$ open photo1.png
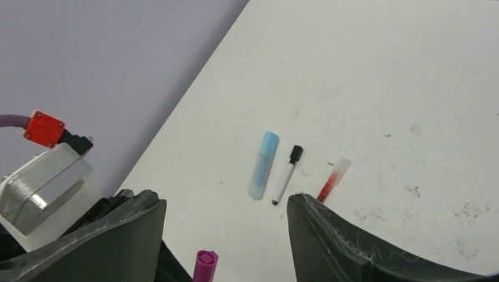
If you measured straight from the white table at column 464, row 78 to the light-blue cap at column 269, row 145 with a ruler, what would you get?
308 millimeters
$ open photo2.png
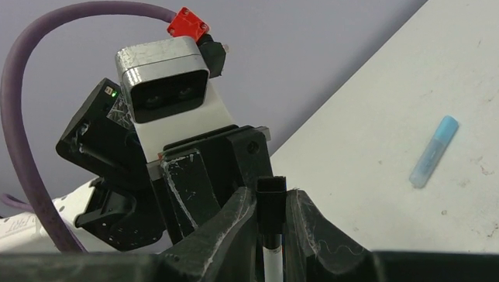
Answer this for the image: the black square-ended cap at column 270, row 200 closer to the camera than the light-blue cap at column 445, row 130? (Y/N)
Y
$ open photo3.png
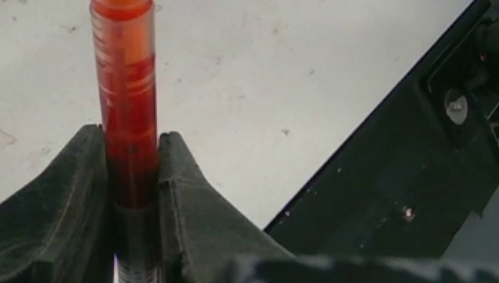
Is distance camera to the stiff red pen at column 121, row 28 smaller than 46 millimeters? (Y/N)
N
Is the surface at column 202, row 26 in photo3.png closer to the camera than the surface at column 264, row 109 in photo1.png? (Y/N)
Y
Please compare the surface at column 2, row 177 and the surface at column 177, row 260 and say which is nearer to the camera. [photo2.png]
the surface at column 177, row 260
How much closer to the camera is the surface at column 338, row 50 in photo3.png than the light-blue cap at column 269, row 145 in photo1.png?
151 millimeters
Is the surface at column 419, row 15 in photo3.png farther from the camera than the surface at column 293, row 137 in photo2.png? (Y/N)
N
